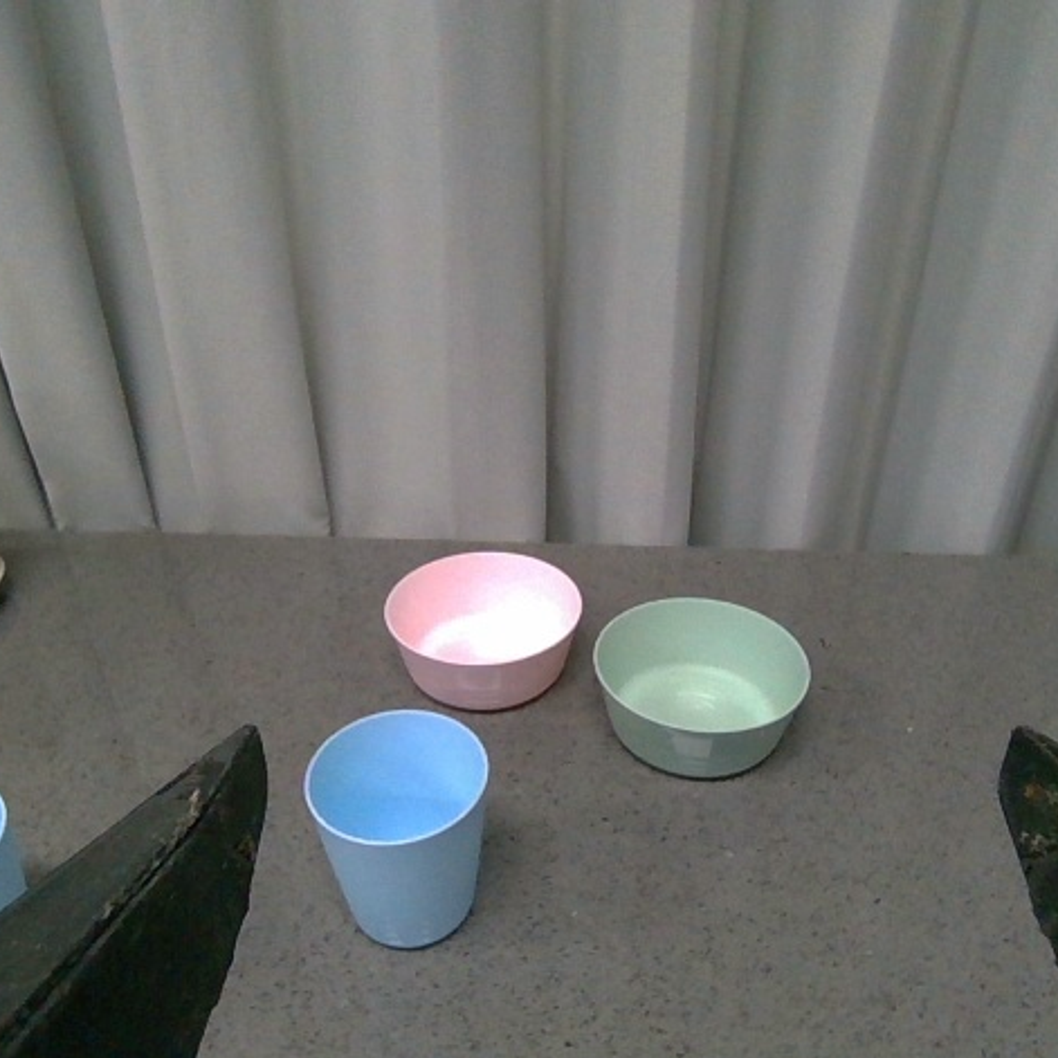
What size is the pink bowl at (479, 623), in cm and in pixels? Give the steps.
True size ≈ 11.3 cm
Edge pixels: (389, 631), (573, 631)
Size in the image = 573 - 389 = 184 px
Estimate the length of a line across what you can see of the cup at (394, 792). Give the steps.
True size ≈ 10.0 cm
Edge pixels: (379, 943), (403, 710)
Size in the image = √((403 - 379)² + (943 - 710)²) = 234 px
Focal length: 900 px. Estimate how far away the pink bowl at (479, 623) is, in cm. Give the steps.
Depth = focal length × true size / size in the image = 900 × 11.3 / 184 = 55.3 cm
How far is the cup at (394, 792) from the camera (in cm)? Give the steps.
Depth = focal length × true size / size in the image = 900 × 10.0 / 234 = 38.5 cm
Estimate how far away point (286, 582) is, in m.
0.66
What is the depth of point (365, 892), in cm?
36.7
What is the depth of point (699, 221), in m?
0.58
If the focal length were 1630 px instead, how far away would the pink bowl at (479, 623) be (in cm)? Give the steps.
Depth = focal length × true size / size in the image = 1630 × 11.3 / 184 = 100.1 cm
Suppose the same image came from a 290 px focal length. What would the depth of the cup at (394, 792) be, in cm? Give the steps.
Depth = focal length × true size / size in the image = 290 × 10.0 / 234 = 12.4 cm
